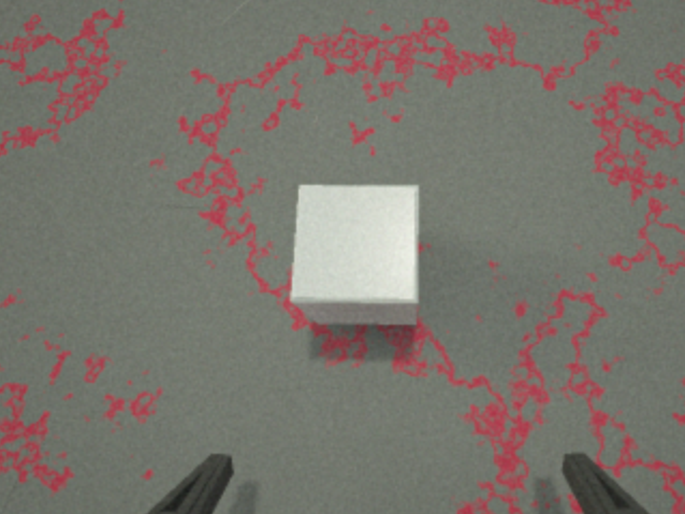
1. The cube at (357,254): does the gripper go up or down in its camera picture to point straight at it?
up
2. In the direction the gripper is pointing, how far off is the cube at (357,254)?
25 mm
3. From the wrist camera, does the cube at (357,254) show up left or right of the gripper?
left
